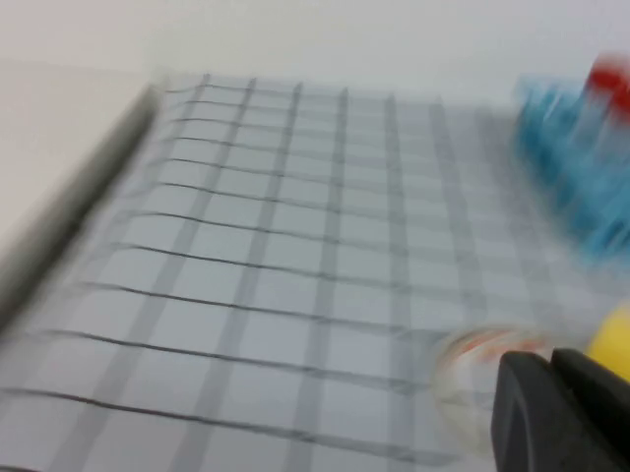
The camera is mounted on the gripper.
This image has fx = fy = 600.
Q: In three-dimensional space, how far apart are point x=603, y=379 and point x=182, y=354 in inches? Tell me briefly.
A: Somewhere around 10 inches.
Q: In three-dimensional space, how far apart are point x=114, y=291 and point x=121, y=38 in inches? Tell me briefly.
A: Somewhere around 14 inches.
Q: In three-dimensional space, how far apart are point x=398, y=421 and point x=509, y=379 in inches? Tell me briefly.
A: Somewhere around 8 inches.
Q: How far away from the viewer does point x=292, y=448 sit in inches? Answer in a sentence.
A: It's 11 inches away.
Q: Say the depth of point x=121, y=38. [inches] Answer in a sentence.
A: It's 23 inches away.
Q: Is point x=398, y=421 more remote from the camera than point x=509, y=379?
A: Yes.
